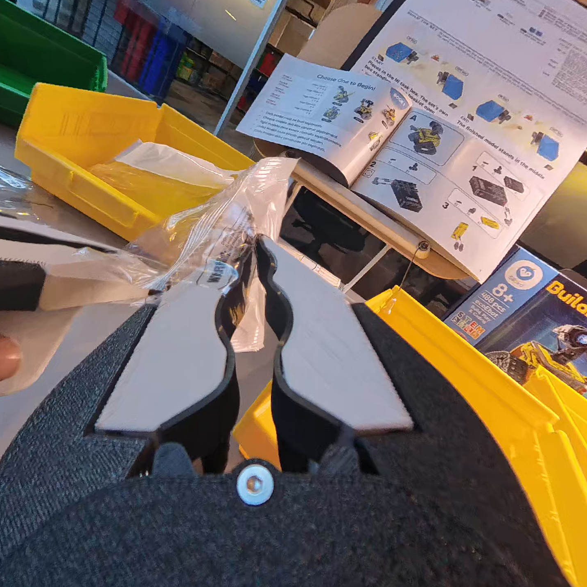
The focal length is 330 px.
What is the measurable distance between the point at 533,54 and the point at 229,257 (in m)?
0.54

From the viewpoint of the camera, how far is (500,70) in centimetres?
42.3

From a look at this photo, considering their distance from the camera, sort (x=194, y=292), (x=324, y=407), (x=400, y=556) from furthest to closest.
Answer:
(x=194, y=292) > (x=324, y=407) > (x=400, y=556)

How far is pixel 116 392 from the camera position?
0.222 ft

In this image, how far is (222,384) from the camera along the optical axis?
0.07 meters

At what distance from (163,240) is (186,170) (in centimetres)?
22.8

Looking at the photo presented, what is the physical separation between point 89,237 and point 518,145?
50.3 centimetres

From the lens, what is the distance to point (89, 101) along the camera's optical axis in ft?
1.16

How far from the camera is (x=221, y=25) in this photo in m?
3.50

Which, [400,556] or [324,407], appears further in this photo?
[324,407]

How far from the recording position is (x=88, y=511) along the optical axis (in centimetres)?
4.8

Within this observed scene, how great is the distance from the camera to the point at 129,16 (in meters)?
3.78

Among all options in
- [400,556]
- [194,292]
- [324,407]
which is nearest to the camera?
[400,556]

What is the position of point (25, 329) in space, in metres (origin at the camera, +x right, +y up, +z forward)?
(-0.094, -0.013, 0.107)

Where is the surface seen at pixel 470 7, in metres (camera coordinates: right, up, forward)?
(0.229, 0.377, 0.436)

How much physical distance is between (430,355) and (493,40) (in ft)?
1.34

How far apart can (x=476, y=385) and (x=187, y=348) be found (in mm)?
421

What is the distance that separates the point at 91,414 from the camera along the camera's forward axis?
0.208 feet

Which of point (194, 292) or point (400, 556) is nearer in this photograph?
point (400, 556)

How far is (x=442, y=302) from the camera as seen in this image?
2348mm

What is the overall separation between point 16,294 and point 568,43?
0.66 metres

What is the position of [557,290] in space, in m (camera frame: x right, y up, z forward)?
(0.389, 0.008, 0.541)
